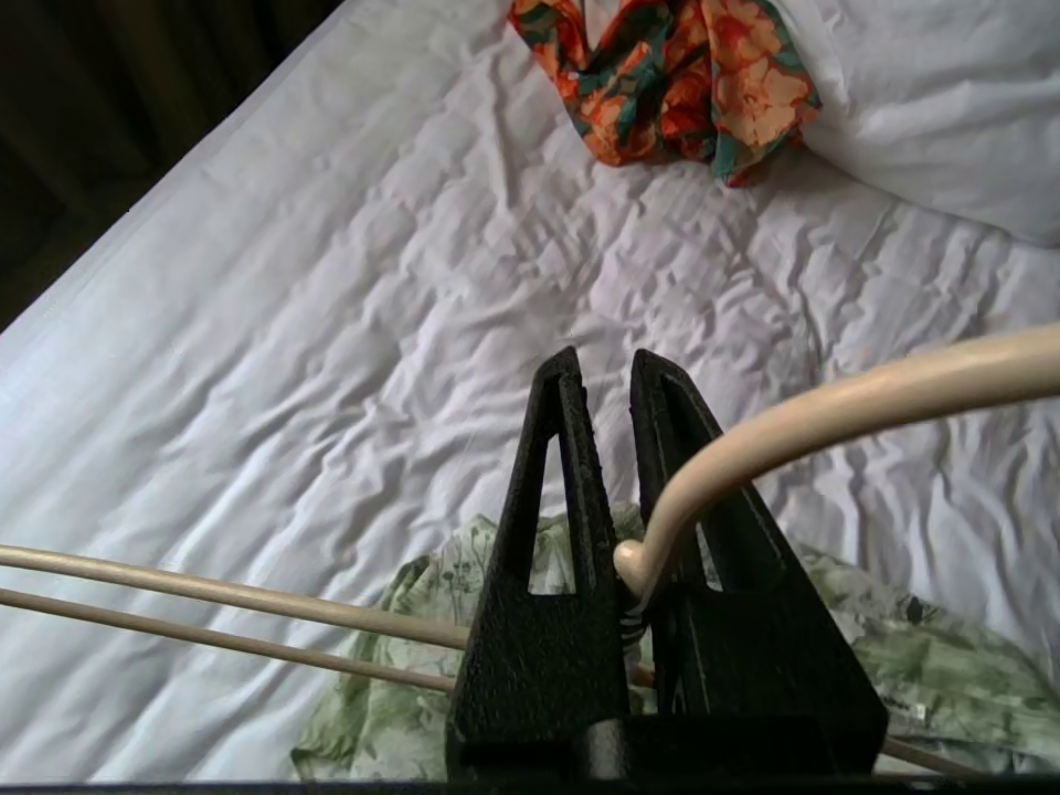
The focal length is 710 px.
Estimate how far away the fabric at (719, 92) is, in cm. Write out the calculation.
True span ~ 27.2 cm
Edge pixels: (559, 92), (814, 92)
Apparent span = 814 - 559 = 255 px
Depth = focal length * true span / apparent span = 710 * 27.2 / 255 = 75.7 cm
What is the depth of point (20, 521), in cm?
58.4
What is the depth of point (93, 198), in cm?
143.7
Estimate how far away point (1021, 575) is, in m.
0.594
